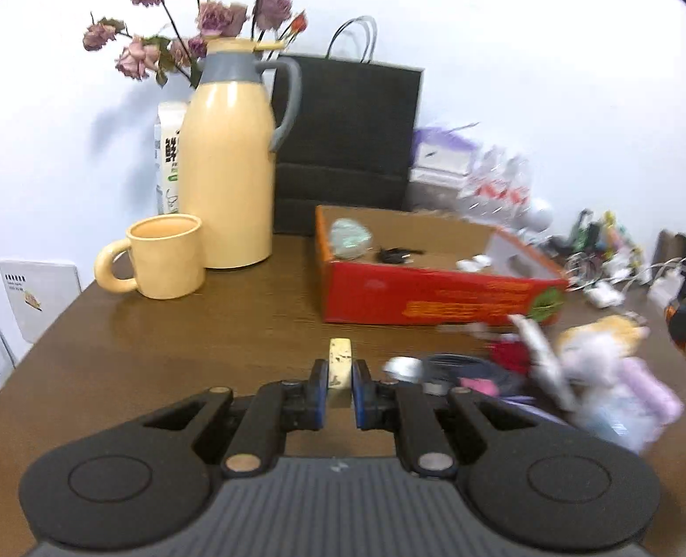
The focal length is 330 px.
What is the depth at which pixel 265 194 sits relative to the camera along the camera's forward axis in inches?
16.74

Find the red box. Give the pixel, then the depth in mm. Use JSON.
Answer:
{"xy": [431, 296], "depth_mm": 339}

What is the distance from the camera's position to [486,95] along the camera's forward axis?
583 mm

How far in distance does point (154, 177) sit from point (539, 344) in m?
0.737

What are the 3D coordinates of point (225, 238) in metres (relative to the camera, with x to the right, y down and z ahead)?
(-0.151, -0.052, 0.404)

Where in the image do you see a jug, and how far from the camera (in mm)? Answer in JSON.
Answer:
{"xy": [231, 169], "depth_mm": 371}

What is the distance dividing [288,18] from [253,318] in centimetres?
43.0

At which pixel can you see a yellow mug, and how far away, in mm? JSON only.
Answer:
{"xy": [165, 262], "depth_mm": 326}

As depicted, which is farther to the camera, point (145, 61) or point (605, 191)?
point (605, 191)

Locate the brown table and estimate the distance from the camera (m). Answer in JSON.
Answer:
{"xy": [176, 345], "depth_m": 0.281}

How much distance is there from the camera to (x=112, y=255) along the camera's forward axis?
0.298 metres

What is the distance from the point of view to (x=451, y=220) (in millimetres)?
544

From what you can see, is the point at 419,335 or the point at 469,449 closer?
the point at 469,449

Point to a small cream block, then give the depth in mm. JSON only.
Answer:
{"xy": [340, 367], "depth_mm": 136}

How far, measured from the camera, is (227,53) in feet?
1.060

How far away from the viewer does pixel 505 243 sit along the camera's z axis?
0.520 meters

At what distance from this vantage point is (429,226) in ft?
1.780

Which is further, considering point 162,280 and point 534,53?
point 534,53

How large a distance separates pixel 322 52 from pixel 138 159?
17.61 inches

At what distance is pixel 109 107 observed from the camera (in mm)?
523

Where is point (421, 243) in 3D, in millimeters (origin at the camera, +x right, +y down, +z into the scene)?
(135, -60, 553)

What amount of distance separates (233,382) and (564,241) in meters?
0.817
